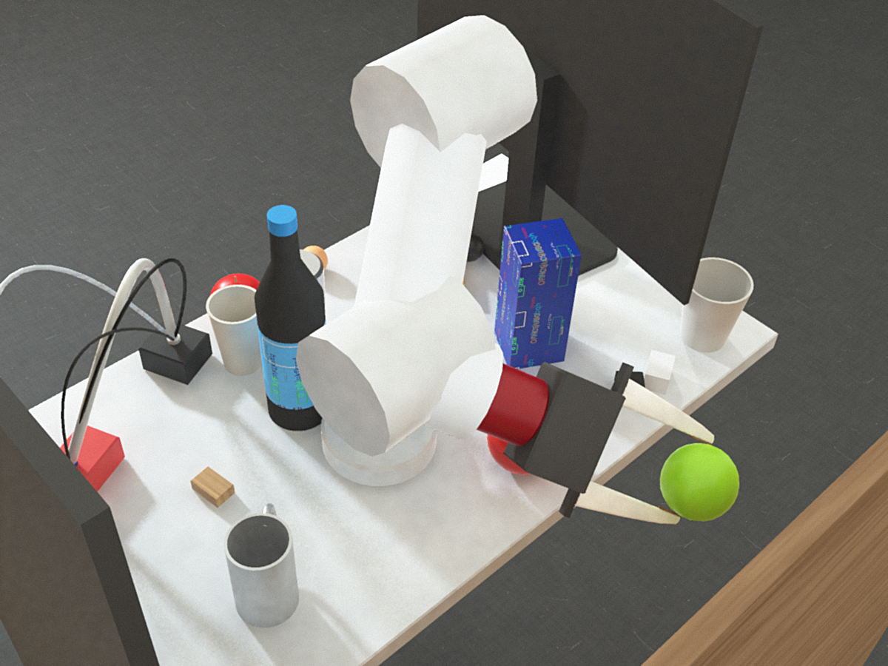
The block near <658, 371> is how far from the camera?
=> Around 1.35m.
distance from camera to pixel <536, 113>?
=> That's 1.38m.
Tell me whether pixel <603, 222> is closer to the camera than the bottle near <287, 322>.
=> no
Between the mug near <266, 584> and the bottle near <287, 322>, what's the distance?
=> It comes to 0.28m.
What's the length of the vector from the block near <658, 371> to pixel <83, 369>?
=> Estimated: 1.40m.
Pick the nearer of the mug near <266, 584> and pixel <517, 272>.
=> Pretty sure it's the mug near <266, 584>.
